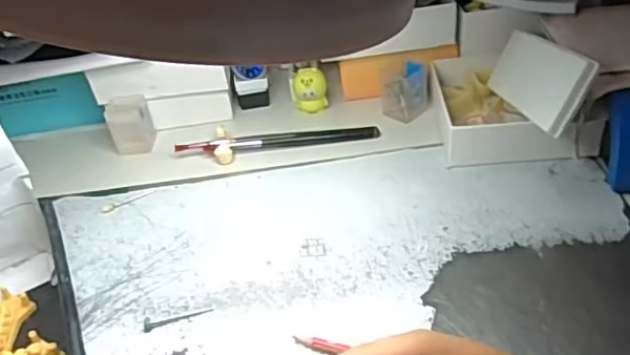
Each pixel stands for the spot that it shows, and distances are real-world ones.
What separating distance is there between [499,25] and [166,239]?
1.186 ft

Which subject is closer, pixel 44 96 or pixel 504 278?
pixel 504 278

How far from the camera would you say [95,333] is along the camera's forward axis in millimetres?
425

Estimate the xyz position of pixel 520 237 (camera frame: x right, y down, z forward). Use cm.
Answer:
(15.2, 4.5, 44.7)

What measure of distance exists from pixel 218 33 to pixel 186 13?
1.2 centimetres

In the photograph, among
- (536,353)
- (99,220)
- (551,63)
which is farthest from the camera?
(99,220)

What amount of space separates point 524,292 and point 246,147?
28.2 centimetres

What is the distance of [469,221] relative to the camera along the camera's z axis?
1.534ft

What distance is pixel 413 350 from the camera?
0.754 feet

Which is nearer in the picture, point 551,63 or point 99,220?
point 551,63

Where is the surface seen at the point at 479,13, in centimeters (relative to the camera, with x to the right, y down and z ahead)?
(15.8, -15.8, 58.0)

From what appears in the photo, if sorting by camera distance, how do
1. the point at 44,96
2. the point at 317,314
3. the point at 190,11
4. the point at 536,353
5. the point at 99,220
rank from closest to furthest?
1. the point at 190,11
2. the point at 536,353
3. the point at 317,314
4. the point at 99,220
5. the point at 44,96

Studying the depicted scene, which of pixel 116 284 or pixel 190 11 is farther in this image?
pixel 116 284

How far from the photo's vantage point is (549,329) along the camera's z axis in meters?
0.38

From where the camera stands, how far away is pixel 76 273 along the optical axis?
0.47m

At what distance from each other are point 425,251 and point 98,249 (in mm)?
263

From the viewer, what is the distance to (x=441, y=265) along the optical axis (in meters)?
0.44

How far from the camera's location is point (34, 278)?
46.4 cm

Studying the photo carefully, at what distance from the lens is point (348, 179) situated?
20.52 inches

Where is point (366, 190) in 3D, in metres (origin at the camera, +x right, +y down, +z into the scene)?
(0.043, 0.011, 0.505)

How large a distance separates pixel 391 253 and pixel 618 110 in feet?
0.67

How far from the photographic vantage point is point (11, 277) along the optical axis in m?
0.46

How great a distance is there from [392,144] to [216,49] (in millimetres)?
380
